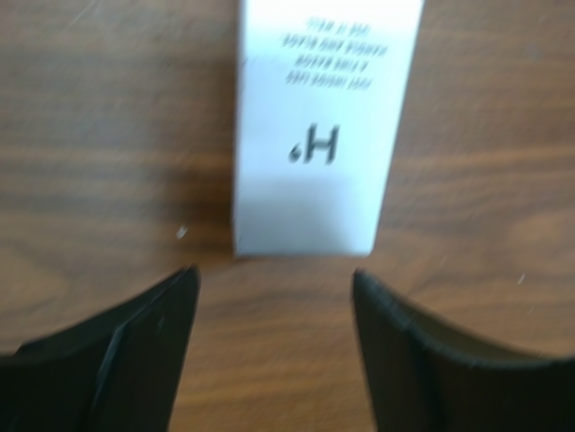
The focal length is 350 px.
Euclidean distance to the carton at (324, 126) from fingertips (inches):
2.6
